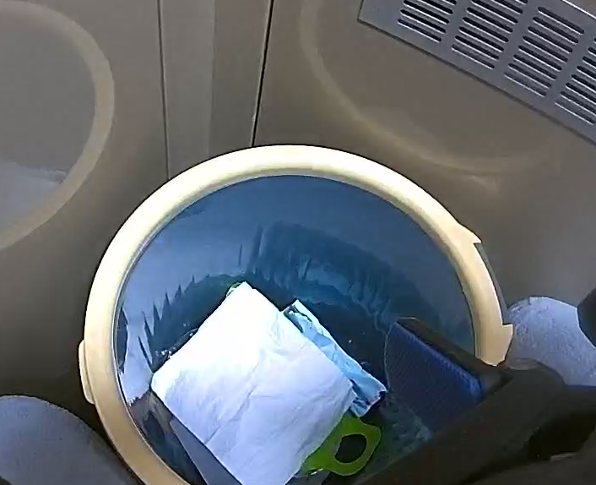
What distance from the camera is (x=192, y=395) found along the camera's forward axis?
565mm

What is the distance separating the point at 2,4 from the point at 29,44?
0.106ft

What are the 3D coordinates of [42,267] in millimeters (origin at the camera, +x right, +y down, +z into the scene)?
(-164, 18, 387)

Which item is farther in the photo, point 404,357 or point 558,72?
point 558,72

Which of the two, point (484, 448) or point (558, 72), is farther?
point (558, 72)

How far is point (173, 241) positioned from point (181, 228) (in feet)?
0.044

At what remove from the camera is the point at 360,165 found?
0.474m

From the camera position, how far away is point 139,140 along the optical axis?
1.426 ft

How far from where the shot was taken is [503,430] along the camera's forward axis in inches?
3.22

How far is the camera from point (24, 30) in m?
0.253

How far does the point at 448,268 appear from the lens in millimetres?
468

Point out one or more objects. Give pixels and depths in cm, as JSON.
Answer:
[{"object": "white crumpled paper", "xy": [254, 392], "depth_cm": 57.1}, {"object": "pale blue wrapper", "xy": [332, 351], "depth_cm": 62.2}, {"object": "round trash bin", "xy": [474, 247], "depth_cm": 46.0}]

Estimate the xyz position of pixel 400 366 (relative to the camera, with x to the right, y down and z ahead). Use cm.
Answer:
(2.4, 2.8, 14.2)

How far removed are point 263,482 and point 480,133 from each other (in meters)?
0.348

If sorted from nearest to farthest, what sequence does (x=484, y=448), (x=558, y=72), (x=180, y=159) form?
(x=484, y=448) < (x=558, y=72) < (x=180, y=159)

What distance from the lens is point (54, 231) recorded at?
38.0 cm

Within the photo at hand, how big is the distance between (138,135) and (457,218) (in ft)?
0.848

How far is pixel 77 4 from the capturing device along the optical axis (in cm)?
27.9
